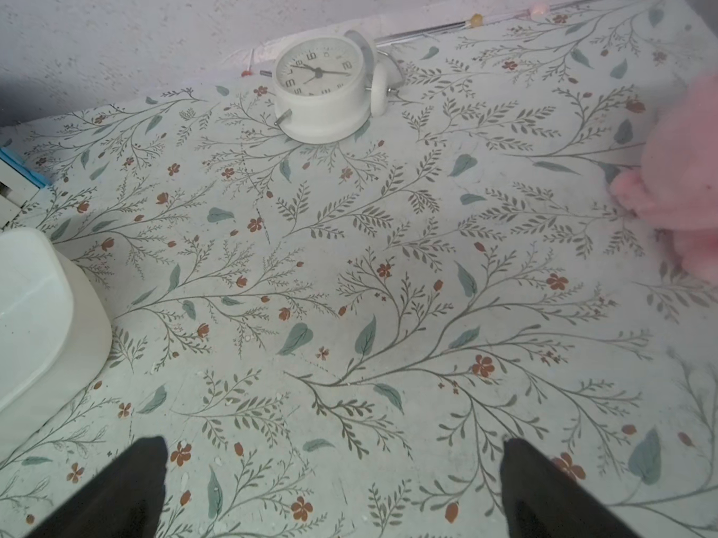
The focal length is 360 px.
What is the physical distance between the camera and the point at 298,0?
444 millimetres

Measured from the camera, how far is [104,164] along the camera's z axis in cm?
42.7

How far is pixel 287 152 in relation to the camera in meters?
0.40

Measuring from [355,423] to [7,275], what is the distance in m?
0.37

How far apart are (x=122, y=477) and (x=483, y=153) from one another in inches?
14.54

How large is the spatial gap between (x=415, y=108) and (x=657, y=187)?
0.748 feet

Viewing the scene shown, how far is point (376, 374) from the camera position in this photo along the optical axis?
0.941 feet

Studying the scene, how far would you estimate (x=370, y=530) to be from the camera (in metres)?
0.24

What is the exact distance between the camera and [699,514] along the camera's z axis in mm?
234

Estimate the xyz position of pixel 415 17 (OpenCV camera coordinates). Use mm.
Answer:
(74, -315, 475)

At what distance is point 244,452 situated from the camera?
0.27 metres

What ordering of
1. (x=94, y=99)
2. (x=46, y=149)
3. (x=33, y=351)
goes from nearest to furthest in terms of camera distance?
(x=33, y=351), (x=46, y=149), (x=94, y=99)

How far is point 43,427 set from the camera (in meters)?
0.30

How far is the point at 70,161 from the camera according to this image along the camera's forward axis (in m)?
0.44

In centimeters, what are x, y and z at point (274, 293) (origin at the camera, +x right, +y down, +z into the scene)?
(-8.0, 2.1, 32.6)

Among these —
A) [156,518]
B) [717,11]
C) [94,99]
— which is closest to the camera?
[156,518]

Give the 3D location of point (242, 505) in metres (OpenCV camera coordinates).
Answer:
(-0.086, 0.161, 0.258)

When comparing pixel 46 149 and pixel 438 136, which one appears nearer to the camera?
pixel 438 136

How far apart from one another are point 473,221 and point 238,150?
27.3 cm

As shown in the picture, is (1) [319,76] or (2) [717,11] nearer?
(1) [319,76]

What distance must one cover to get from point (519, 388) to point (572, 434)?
39mm

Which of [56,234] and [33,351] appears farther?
[56,234]

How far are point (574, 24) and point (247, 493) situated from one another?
1.829 ft
